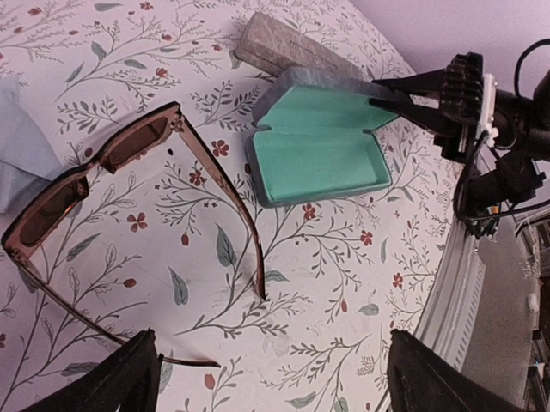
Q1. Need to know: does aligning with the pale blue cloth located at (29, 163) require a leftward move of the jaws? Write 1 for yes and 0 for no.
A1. 1

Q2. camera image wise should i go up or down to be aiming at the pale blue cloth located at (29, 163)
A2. Go up to aim at the pale blue cloth located at (29, 163).

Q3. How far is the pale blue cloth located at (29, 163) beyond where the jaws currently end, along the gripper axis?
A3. About 7.8 centimetres along the axis.

